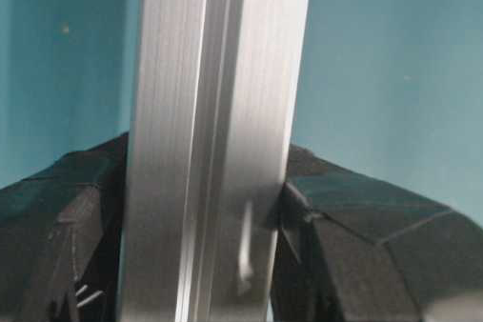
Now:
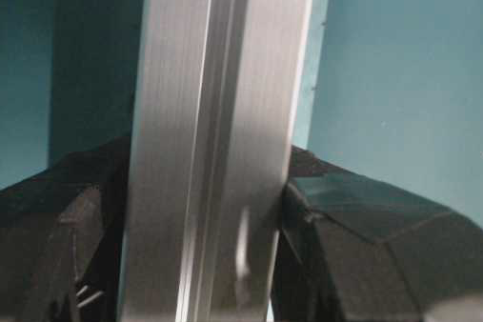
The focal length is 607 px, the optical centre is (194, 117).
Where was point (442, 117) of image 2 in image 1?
[378, 44]
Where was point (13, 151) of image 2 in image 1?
[97, 67]
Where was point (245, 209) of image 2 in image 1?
moved
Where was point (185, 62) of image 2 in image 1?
moved
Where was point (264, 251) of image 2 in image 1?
moved
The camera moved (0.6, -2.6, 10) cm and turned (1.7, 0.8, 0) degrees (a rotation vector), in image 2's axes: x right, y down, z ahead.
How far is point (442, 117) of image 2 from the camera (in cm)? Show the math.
Same point in image 1: (378, 44)
Lens distortion: small
With the camera's turn undone = (378, 44) rotated by (-1.7, -0.8, 0) degrees = (368, 62)
Shift in x = 368 - 442 = -74 px
Pixels from centre = 368 - 194 = 174 px
Depth = (focal length * move right - pixels from centre * move ahead) / shift = (607 * 0.6 - 174 * 10) / (-74) = (364.2 - 1740) / (-74) = -1375.8 / (-74) = 18.6 cm
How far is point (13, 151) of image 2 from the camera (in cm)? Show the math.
Same point in image 1: (97, 67)
Lens distortion: small
With the camera's turn undone = (97, 67) rotated by (-1.7, -0.8, 0) degrees = (88, 85)
Shift in x = 88 - 13 = 75 px
Pixels from centre = 88 - 194 = -106 px
Depth = (focal length * move right - pixels from centre * move ahead) / shift = (607 * 0.6 - (-106) * 10) / 75 = (364.2 - (-1060)) / 75 = 1424.2 / 75 = 19.0 cm
